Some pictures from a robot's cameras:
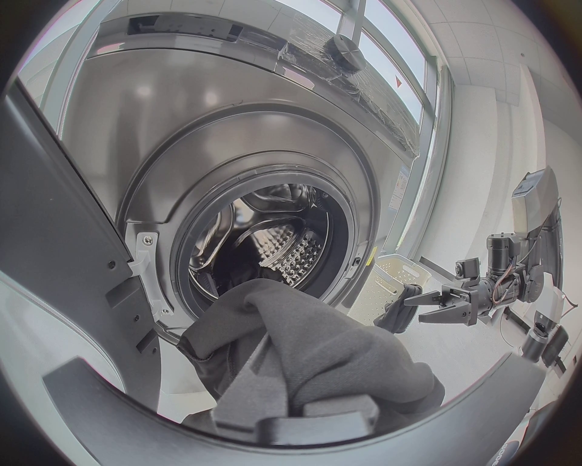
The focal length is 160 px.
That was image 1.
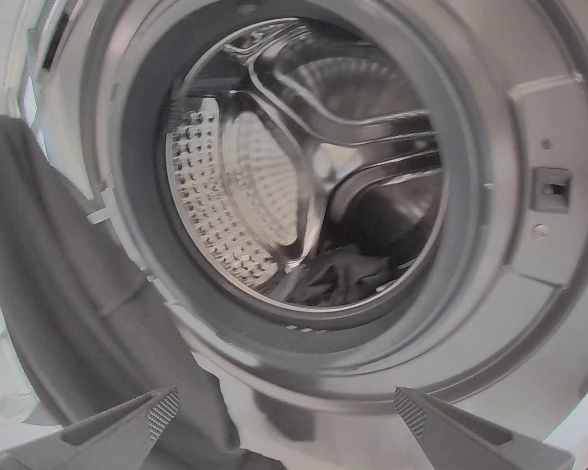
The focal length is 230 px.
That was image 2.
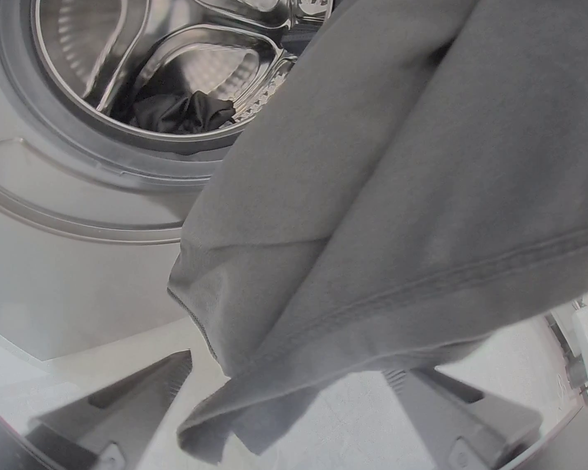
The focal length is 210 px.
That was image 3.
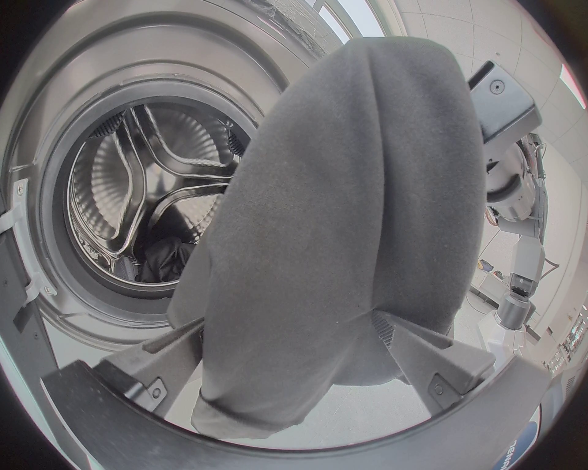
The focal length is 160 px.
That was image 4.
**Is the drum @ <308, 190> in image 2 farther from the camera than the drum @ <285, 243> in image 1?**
no

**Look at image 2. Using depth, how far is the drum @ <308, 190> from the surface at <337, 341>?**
12.1 inches

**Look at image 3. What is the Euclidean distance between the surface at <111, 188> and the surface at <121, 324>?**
9.2 inches

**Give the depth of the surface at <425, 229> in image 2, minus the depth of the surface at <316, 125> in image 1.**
8.6 inches

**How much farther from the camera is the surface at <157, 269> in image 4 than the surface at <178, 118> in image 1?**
6.6 inches

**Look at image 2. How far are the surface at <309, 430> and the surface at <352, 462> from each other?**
4.5 inches

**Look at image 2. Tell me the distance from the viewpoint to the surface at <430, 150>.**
13.5 inches

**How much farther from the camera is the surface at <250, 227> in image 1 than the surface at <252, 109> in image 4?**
13.6 inches

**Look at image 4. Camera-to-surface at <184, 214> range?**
16.2 inches

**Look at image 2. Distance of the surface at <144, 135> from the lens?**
8.4 inches

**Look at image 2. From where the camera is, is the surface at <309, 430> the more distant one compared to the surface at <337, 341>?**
yes

